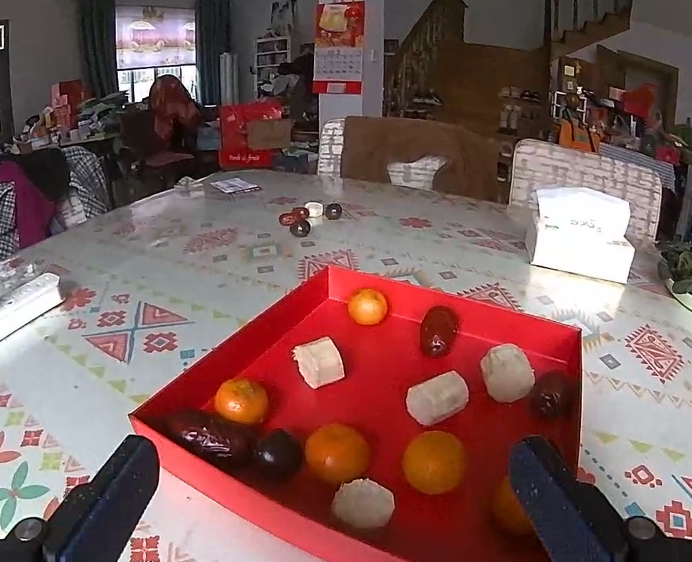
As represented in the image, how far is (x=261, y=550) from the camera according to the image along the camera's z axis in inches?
6.76

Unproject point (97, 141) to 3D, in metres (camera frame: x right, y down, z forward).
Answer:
(-2.236, -1.323, 3.165)

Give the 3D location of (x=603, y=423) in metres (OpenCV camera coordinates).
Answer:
(0.189, 0.100, 0.249)

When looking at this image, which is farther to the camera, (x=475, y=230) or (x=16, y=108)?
(x=16, y=108)

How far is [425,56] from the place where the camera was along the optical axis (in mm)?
3756

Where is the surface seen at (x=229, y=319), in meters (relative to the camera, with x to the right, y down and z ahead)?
(-0.106, 0.035, 0.371)

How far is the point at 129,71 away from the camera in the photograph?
479.5 centimetres

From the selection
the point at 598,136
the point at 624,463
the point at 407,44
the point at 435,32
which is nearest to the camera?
the point at 624,463

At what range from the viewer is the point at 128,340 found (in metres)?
0.335

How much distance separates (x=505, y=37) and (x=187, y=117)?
11.800 ft

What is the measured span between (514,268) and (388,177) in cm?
61.7

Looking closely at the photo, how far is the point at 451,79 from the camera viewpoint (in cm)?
377.6

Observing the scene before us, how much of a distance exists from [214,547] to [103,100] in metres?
4.373

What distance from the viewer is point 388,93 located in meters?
3.382

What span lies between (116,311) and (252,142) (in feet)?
8.619

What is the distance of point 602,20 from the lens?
3380 millimetres

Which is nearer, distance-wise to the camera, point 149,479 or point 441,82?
point 149,479

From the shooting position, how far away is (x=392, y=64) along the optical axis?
11.028 ft

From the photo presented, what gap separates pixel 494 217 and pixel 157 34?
20.912ft

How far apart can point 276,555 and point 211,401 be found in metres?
0.125

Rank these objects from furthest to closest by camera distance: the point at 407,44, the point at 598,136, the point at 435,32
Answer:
1. the point at 435,32
2. the point at 407,44
3. the point at 598,136

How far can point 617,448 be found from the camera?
22.6 cm

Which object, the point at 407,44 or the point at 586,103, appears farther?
the point at 407,44
